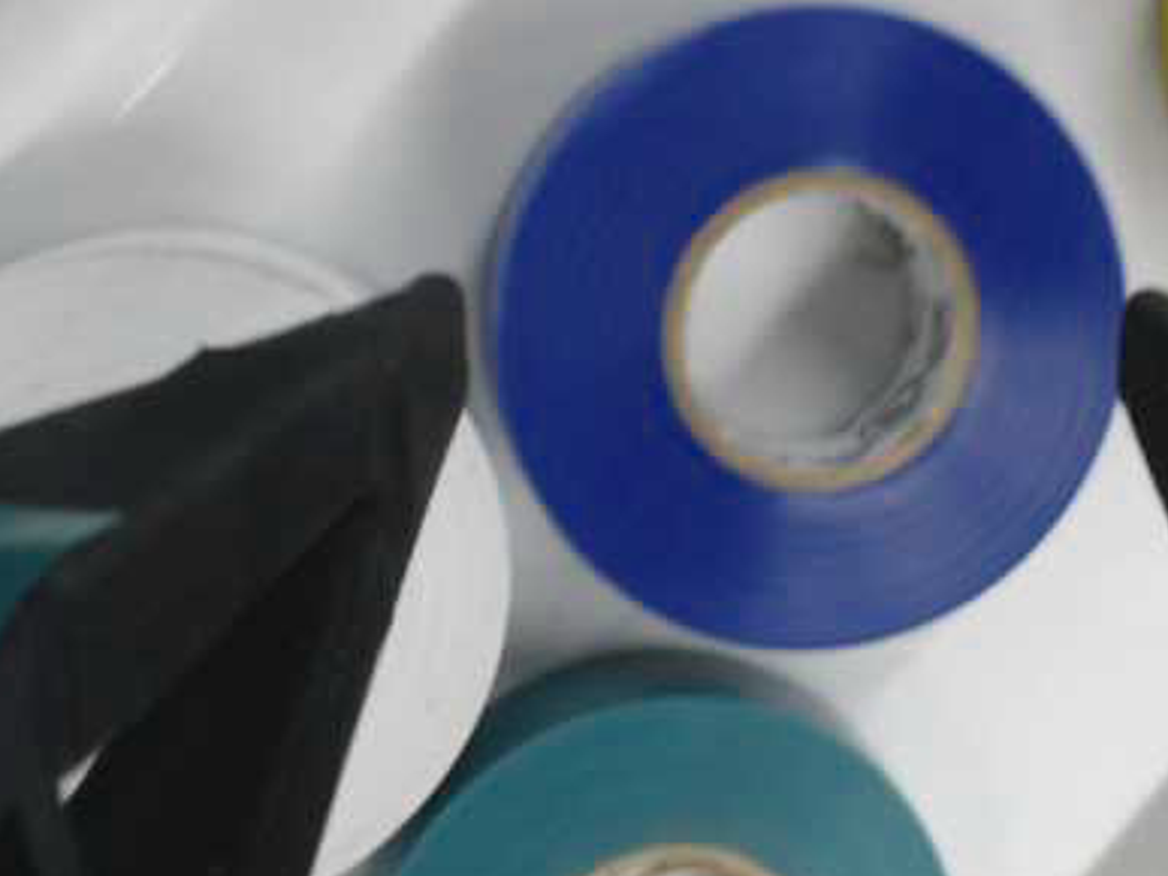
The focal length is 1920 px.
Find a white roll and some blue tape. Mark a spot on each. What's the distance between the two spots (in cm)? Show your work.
White roll: pixel (101, 315), depth ≈ 20.9 cm
Blue tape: pixel (771, 95), depth ≈ 22.1 cm
Difference in the image plane ≈ 7.7 cm
Depth difference = 22.1 − 20.9 = 1.2 cm
Total distance = √(difference in the image plane² + depth difference²) = √(7.7² + 1.2²) = 7.8 cm
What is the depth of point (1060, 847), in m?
0.257
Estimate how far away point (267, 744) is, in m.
0.134
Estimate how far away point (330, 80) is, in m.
0.228
